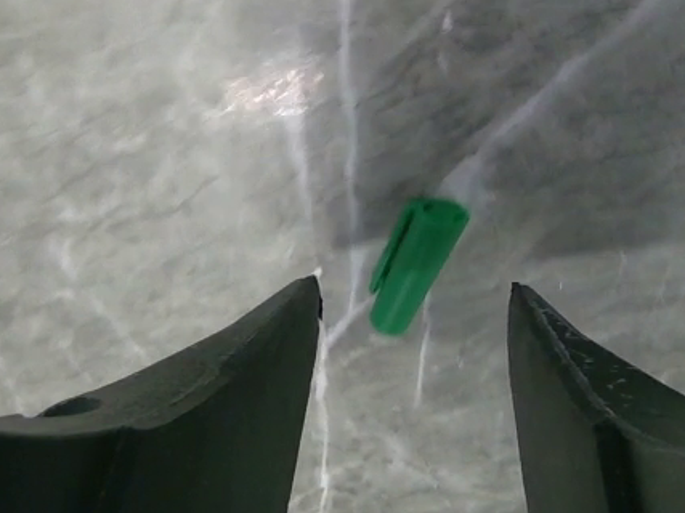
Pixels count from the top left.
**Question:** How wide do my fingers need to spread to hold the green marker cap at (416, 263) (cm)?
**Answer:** 1.4 cm, roughly.

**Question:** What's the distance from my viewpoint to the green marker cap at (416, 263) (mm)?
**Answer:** Roughly 155 mm from the viewpoint.

